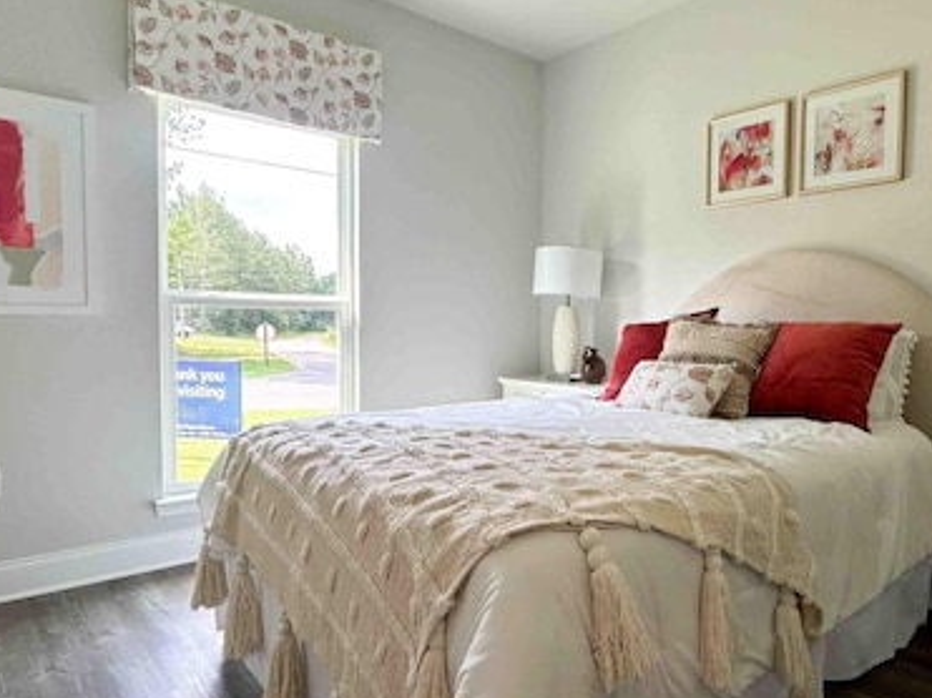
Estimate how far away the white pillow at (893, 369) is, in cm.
256.2
